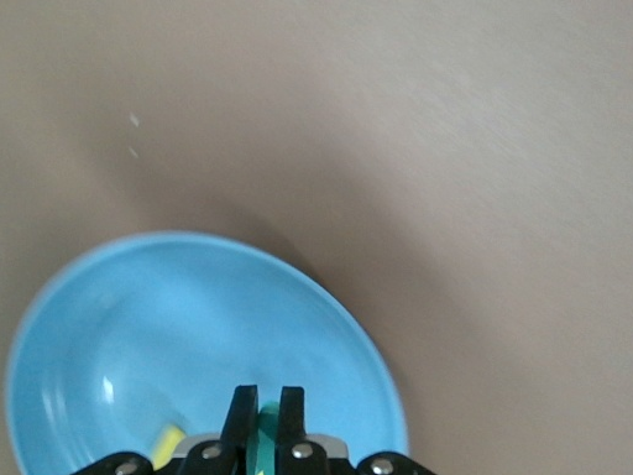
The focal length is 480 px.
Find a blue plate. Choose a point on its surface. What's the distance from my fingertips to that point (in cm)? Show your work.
Where the fingertips would meet: at (268, 414), depth: about 16.4 cm
Blue plate: at (139, 342), depth: about 24.6 cm
Ahead = object depth - fingertip depth = 24.6 - 16.4 = 8.2 cm
Right of the fingertips: about -7.1 cm
Down from the fingertips: about -0.6 cm
Straight-line distance = sqrt(ahead^2 + right^2 + down^2) = sqrt(8.2^2 + (-7.1)^2 + (-0.6)^2) = 10.9 cm
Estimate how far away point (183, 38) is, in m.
0.221
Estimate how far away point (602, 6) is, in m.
0.192
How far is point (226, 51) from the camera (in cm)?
21.9
